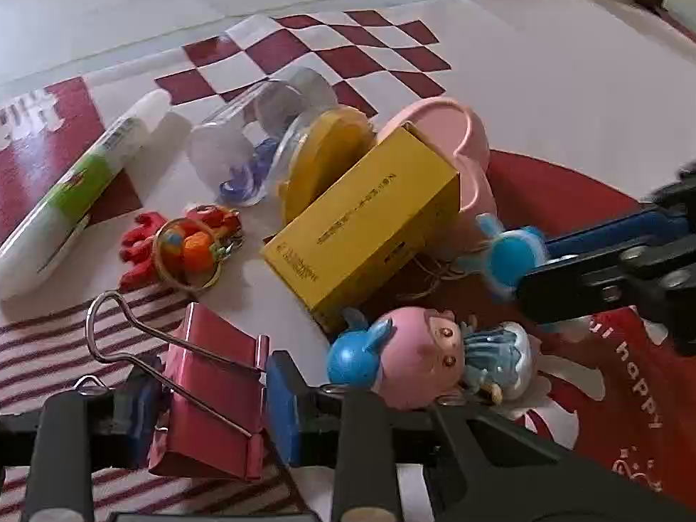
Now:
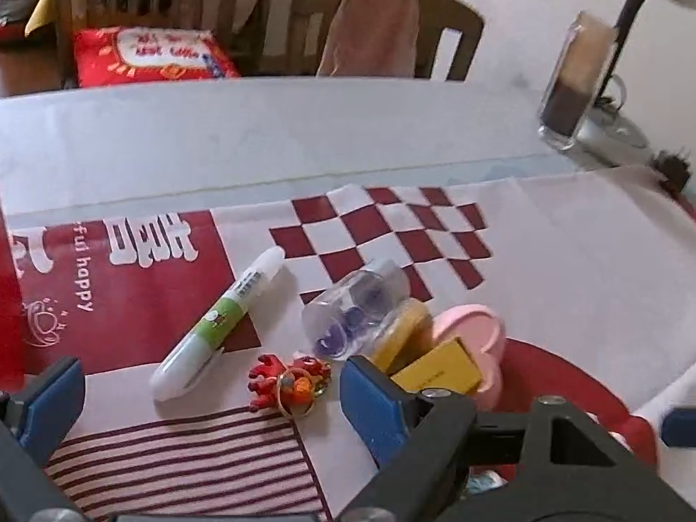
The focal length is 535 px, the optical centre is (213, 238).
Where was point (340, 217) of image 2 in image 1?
[245, 51]
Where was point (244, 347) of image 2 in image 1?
[121, 212]
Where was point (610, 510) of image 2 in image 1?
on the gripper
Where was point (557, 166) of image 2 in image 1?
out of view
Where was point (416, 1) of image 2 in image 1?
out of view
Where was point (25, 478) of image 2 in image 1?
on the gripper
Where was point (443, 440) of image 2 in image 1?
on the gripper
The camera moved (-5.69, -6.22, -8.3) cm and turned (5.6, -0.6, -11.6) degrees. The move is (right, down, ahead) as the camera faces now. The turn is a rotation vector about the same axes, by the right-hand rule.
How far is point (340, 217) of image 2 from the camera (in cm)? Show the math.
Same point in image 1: (245, 51)
Lens distortion: too large to triangulate
Estimated depth ≈ 41.3 cm
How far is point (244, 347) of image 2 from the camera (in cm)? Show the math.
Same point in image 1: (121, 212)
Lens distortion: small
Without the rotation = (121, 212) rotated by (-5.6, 0.6, 11.6) degrees = (129, 247)
Shift in x = 129 − 244 = -115 px
Pixels from centre = 129 − 213 = -84 px
Depth = (focal length × move right − pixels from centre × move ahead) ÷ shift = (535 × (-5.69) − (-84) × (-8.3)) ÷ (-115) = (-3044.15 − 697.2) ÷ (-115) = -3741.35 ÷ (-115) = 32.5 cm
